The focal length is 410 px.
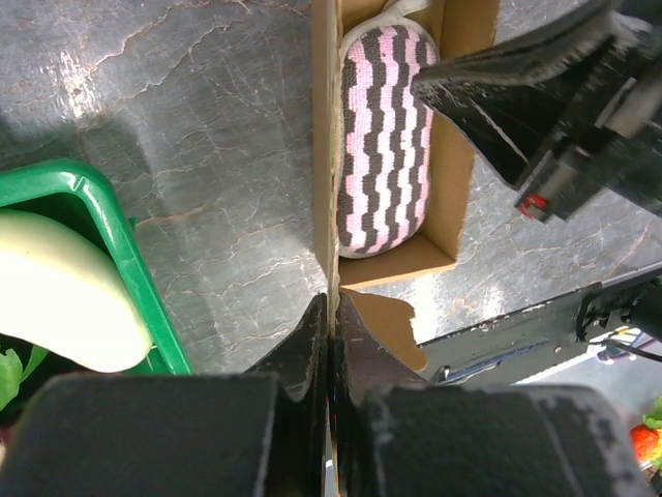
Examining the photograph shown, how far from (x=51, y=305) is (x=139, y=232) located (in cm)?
8.0

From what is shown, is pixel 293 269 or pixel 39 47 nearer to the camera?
pixel 39 47

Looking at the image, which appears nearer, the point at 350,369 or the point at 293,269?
the point at 350,369

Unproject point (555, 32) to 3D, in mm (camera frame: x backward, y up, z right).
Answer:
(-154, 83, 84)

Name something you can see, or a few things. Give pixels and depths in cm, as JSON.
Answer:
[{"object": "green crate", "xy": [103, 207], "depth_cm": 17.9}]

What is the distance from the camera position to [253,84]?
0.779 feet

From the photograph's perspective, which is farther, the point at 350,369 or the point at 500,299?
the point at 500,299

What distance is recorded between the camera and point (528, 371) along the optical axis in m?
0.493

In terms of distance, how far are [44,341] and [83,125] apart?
11.2 cm

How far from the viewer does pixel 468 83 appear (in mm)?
182

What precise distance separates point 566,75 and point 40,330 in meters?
0.240

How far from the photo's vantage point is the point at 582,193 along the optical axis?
0.511ft

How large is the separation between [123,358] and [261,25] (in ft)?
0.665

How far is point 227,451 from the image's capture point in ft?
0.098

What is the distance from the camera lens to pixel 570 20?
0.152 meters

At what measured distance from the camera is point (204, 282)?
11.13 inches

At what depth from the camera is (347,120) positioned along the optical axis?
23.2cm

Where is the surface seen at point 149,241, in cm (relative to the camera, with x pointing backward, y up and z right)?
(-25.6, 0.5, -11.9)
